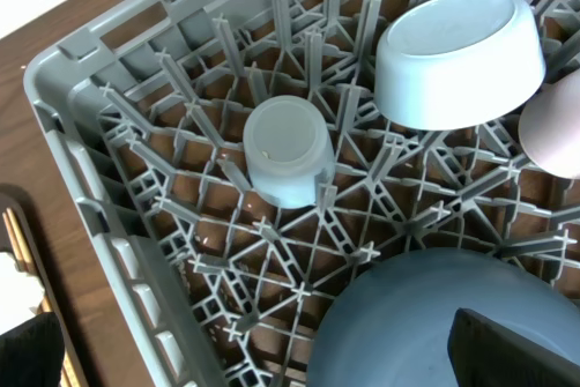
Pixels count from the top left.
[request] Which way should the camera pan to bring the white tissue to the middle of the frame: left or right?
[reply] Left.
[request] If this photo were cropped to just its left half, would most of the white tissue survive the crop?
[reply] Yes.
[request] Does a rightward nudge carry the white bowl seen at (461, 61) away from the centre or toward the centre of the image?
[reply] Away from the centre.
